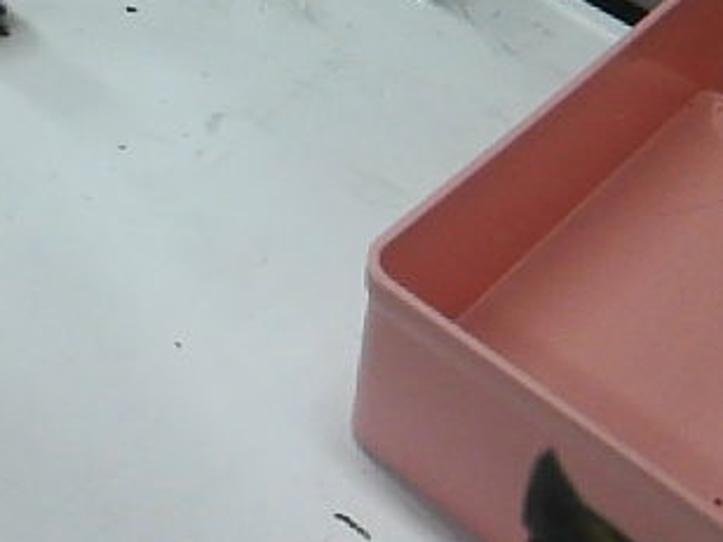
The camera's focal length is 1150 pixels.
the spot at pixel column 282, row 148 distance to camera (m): 0.550
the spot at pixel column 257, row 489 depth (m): 0.433
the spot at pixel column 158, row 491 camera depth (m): 0.425
